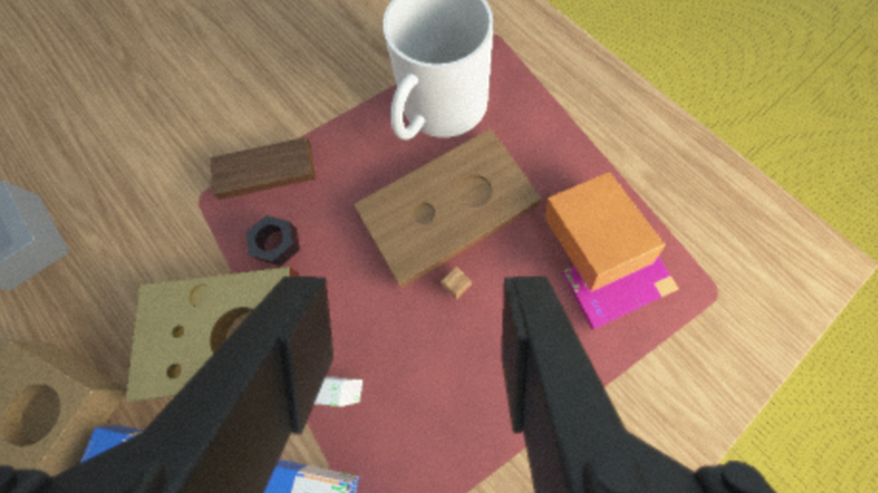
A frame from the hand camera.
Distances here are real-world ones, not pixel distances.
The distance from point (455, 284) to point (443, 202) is 0.077 m.
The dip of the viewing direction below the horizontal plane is 74 degrees.
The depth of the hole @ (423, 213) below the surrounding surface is 0.006 m.
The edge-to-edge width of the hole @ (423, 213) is 0.021 m.
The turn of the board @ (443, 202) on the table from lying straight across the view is 31 degrees.
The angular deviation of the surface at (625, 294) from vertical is 90 degrees.
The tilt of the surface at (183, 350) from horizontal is 0 degrees.
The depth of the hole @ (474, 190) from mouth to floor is 0.005 m.
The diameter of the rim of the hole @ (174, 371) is 0.012 m.
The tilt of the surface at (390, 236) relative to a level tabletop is 0 degrees.
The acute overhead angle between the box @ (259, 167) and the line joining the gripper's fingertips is 13 degrees.
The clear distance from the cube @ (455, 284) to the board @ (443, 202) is 0.012 m.
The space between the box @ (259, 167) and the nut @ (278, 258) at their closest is 0.035 m.
